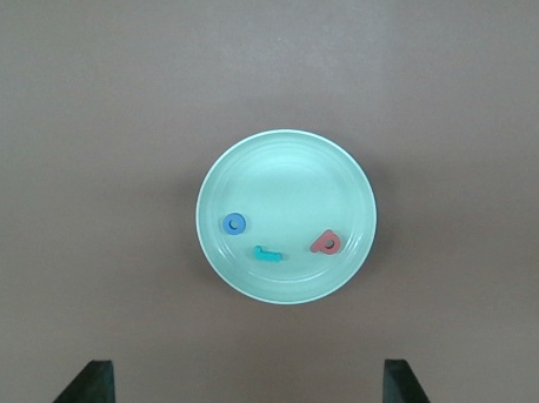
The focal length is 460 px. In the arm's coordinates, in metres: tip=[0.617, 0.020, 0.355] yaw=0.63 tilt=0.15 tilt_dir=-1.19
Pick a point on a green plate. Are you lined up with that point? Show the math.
Green plate: at (294, 187)
Going straight down, the gripper lands at: (281, 180)
Gap right in the picture ~ 0.016 m
Gap up in the picture ~ -0.008 m
Picture right, in the arm's axes = (cos(yaw), sin(yaw)) = (cos(0.63), sin(0.63)) = (0.808, 0.589)
Picture up, in the arm's axes = (-sin(yaw), cos(yaw)) = (-0.589, 0.808)
Move = gap right * picture right + gap up * picture up = 0.016 * (0.808, 0.589) + (-0.008) * (-0.589, 0.808) = (0.018, 0.003) m
Target = tip + move = (0.617, 0.020) + (0.018, 0.003) = (0.635, 0.023) m
Length of the move = sqrt(0.018**2 + 0.003**2) = 0.018 m
Lined up (within 0.02 m)? 0.018 < 0.02, so yes
